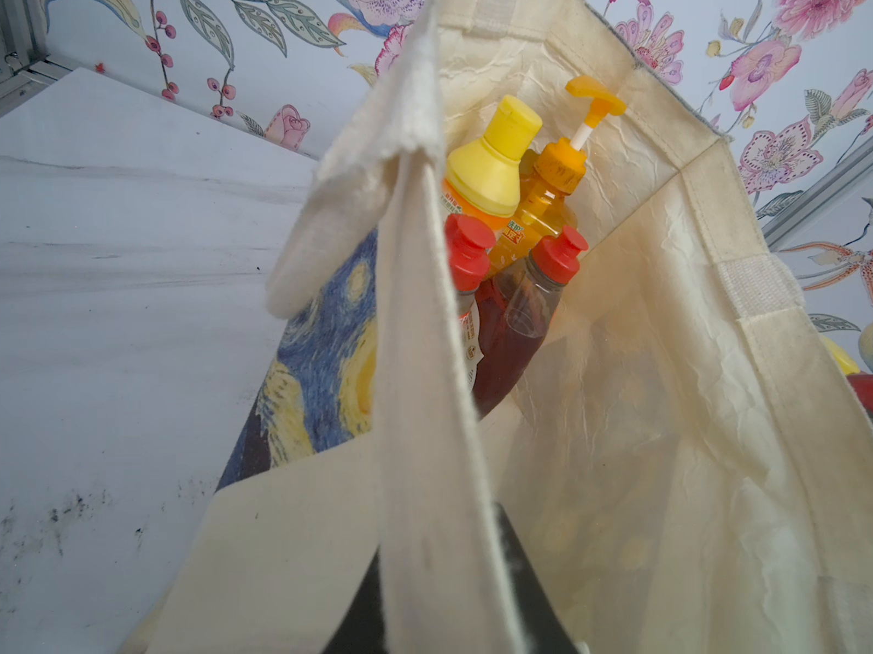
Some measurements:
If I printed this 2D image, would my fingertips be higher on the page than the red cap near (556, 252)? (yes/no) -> no
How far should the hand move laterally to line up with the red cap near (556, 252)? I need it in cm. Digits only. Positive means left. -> -6.2
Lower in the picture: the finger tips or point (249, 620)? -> point (249, 620)
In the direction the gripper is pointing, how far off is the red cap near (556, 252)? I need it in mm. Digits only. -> 148
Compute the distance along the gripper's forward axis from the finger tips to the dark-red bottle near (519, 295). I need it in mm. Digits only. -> 150
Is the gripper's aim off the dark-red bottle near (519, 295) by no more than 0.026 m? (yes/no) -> no
